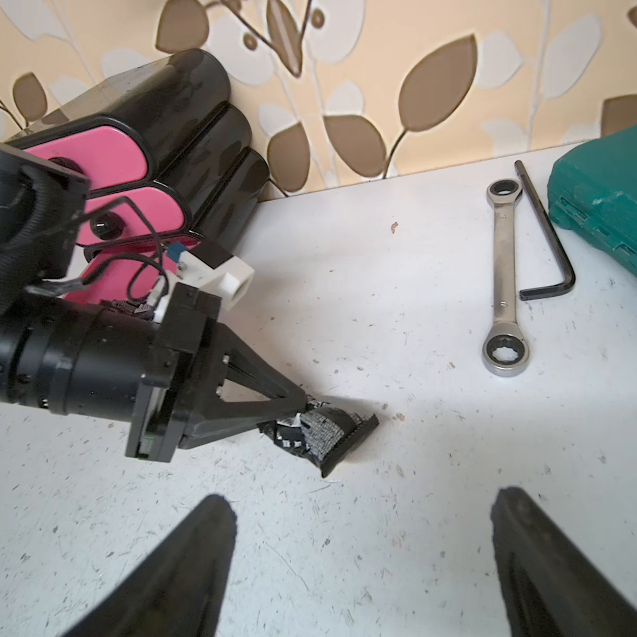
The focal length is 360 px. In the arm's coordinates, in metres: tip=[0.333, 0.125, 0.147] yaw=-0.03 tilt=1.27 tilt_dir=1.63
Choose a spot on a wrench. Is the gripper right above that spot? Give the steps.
Wrench: pixel (505, 348)
Spot straight below the gripper: (430, 610)
Gap right in the picture ≈ 0.080 m
Gap up in the picture ≈ 0.149 m
Picture right, in the arm's axes = (cos(yaw), sin(yaw)) = (cos(-0.03), sin(-0.03)) = (1.000, -0.030)
Picture up, in the arm's axes = (-sin(yaw), cos(yaw)) = (0.030, 1.000)
Move = gap right · picture right + gap up · picture up = 0.080 · (1.000, -0.030) + 0.149 · (0.030, 1.000) = (0.084, 0.147) m
Goal = tip + move = (0.333, 0.125) + (0.084, 0.147) = (0.417, 0.272) m
Length of the move = √(0.084² + 0.147²) = 0.169 m
Lined up (within 0.02 m)? 0.169 ≥ 0.02, so no
